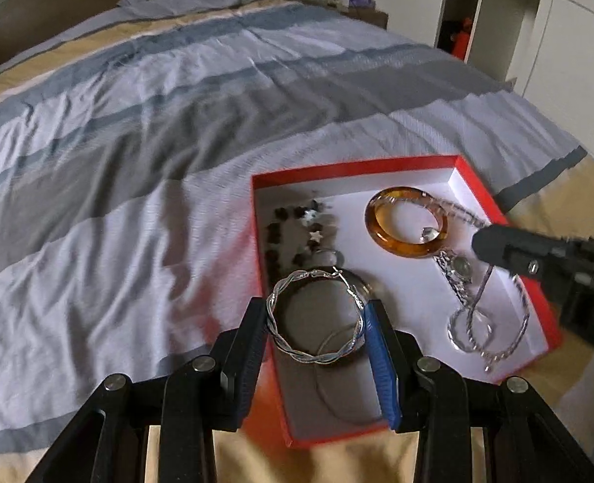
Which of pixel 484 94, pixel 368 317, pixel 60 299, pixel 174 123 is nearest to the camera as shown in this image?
pixel 368 317

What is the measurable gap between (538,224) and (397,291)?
180mm

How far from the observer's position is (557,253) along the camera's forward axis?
0.297 ft

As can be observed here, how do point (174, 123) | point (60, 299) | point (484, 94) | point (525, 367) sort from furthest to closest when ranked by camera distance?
1. point (484, 94)
2. point (174, 123)
3. point (60, 299)
4. point (525, 367)

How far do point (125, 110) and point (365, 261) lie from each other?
45.2 centimetres

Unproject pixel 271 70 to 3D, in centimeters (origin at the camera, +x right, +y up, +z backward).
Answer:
(-4.8, 29.8, -46.9)

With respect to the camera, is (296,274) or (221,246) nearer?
(296,274)

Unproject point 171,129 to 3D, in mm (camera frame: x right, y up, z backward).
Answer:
(-169, 146, -357)

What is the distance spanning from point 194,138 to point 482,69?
1592mm

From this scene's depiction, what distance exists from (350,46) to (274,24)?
330 millimetres

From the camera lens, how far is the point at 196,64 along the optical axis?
1.707 ft

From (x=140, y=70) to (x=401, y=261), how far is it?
0.676 meters

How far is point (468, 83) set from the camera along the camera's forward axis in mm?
445

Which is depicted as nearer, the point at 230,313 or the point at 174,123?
the point at 230,313

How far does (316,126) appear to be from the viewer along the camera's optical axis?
0.341 m

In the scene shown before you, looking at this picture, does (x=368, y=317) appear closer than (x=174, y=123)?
Yes

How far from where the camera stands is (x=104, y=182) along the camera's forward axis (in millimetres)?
297

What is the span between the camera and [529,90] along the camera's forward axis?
33.36 inches

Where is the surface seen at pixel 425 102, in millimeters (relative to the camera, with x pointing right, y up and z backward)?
(190, 206, -388)

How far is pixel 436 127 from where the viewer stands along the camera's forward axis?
0.344 metres

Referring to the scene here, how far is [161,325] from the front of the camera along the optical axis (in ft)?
0.647

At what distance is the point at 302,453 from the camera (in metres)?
0.155

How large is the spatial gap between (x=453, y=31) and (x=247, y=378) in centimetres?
177.8
